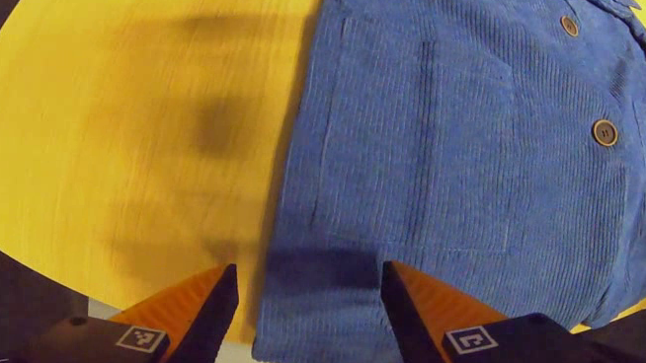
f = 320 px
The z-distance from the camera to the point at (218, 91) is 16 cm.
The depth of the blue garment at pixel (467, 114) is 16 cm.
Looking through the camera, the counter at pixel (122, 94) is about 16 cm away.
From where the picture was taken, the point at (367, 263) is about 15 cm away.
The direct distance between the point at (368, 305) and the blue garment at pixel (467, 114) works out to 13 cm.
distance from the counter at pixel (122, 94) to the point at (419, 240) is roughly 20 cm
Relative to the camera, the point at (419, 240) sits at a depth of 15 cm.
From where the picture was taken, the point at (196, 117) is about 16 cm away.
